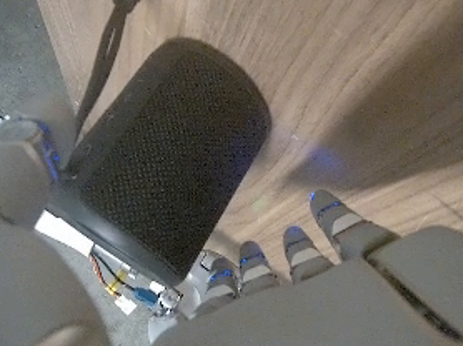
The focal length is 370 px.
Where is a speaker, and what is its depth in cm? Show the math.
Pixel: (164, 155)
Endpoints: (108, 250), (224, 57)
Span in the image = √((224 − 108)² + (250 − 57)²) = 225 px
Physical span ≈ 10.4 cm
Depth = focal length × physical span ÷ span in the image = 370 × 10.4 ÷ 225 = 17.1 cm
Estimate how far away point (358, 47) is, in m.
0.146
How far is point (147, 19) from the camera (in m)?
0.202
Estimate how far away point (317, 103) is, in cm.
18.4
